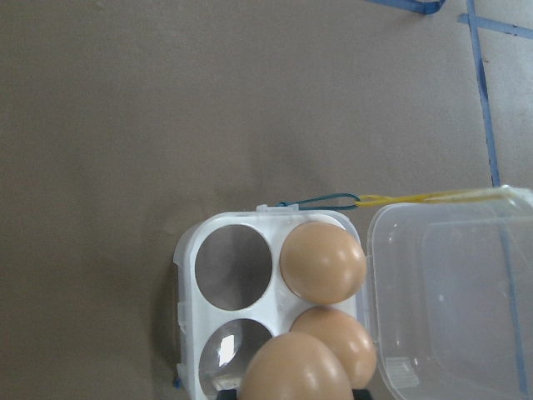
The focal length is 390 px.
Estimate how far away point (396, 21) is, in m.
0.307
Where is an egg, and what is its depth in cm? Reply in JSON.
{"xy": [322, 260], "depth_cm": 19.3}
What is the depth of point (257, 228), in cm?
20.4
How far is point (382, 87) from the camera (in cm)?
29.3
